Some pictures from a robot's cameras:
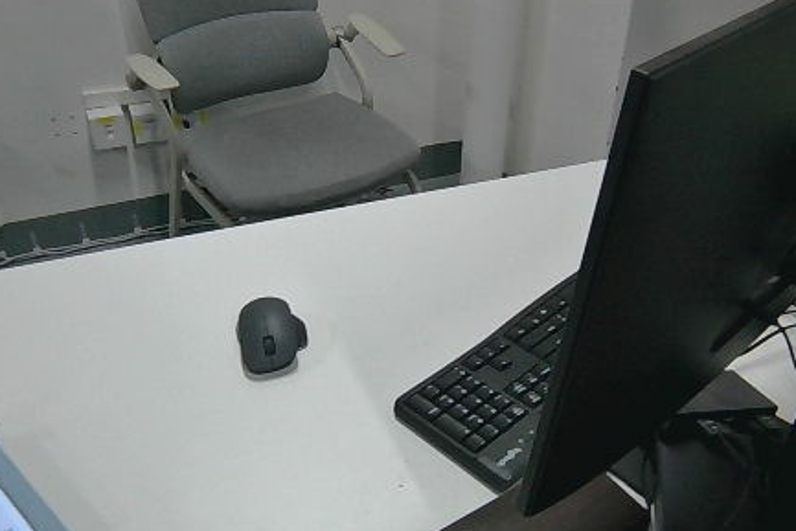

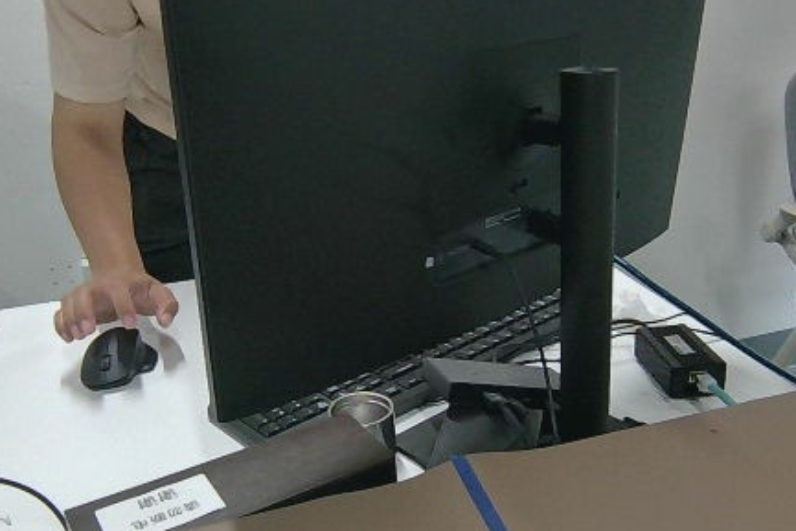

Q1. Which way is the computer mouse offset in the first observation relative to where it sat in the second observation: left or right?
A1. right

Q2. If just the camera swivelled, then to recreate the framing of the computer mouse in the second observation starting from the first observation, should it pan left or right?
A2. right

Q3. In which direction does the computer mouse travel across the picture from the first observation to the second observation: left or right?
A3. left

